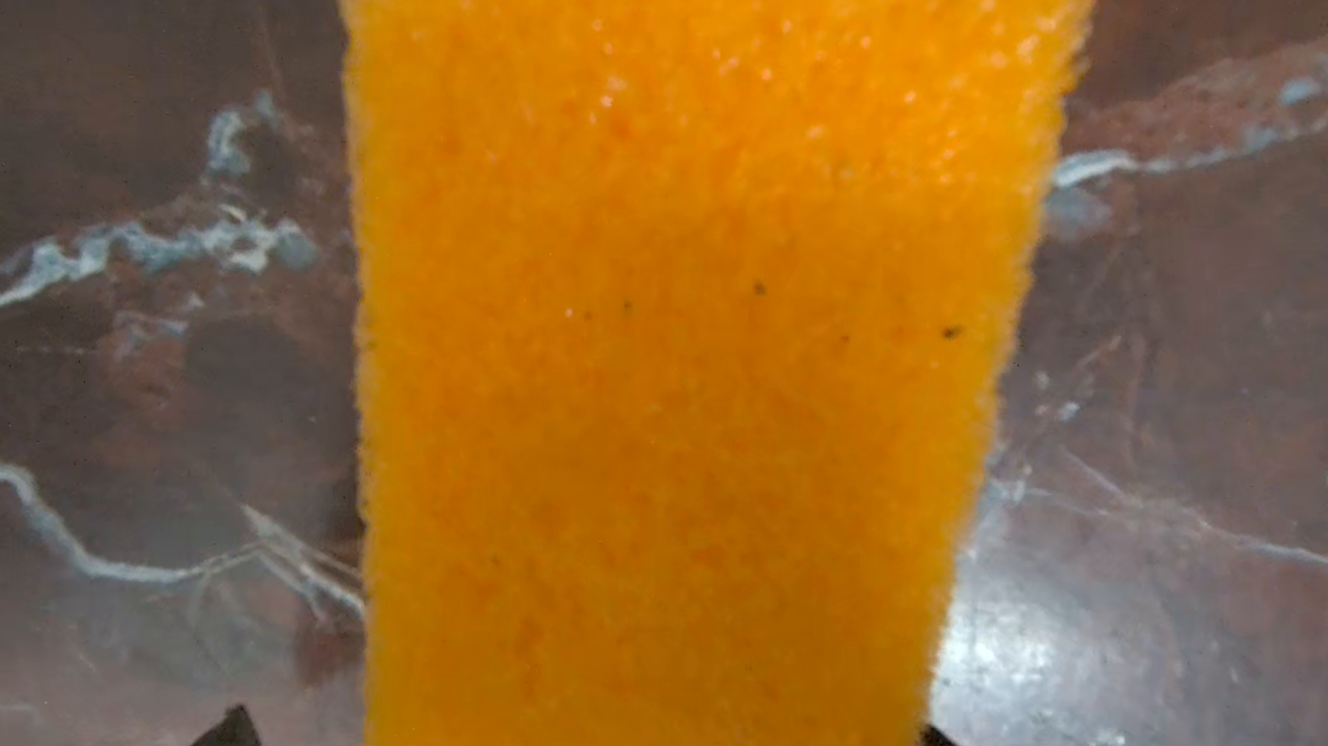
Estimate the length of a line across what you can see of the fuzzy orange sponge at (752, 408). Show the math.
Actual size ≈ 6.8 cm
Opposite edges: (357, 378), (992, 427)
Apparent size = √((992 - 357)² + (427 - 378)²) = 637 px
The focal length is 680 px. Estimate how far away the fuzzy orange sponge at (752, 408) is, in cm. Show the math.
Depth = focal length × actual size / apparent size = 680 × 6.8 / 637 = 7.3 cm
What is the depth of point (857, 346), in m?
0.070
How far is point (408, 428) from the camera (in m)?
0.073
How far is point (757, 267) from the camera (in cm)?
6.8
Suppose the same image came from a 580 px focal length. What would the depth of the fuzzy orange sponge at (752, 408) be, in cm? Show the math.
Depth = focal length × actual size / apparent size = 580 × 6.8 / 637 = 6.2 cm
